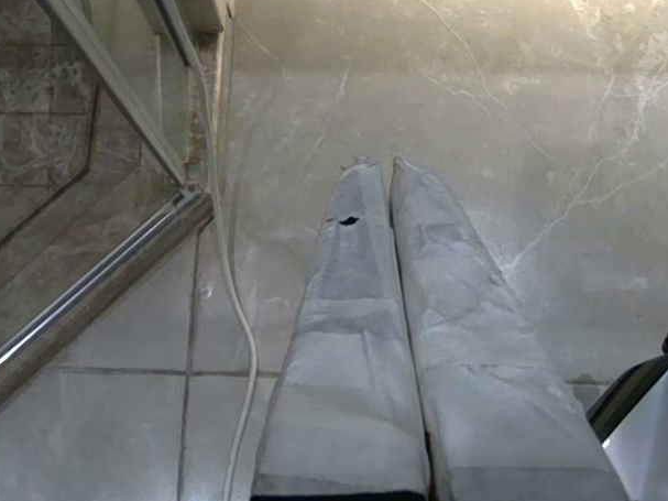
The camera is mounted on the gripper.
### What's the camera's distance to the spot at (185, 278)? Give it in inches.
about 28.0 inches

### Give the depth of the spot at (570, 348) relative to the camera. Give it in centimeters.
about 70.2 centimeters

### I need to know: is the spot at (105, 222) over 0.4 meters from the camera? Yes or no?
yes

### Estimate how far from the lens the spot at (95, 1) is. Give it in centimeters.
about 42.5 centimeters

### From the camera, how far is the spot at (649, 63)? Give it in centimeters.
about 76.6 centimeters

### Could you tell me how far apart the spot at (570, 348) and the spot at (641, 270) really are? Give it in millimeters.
about 108 millimeters

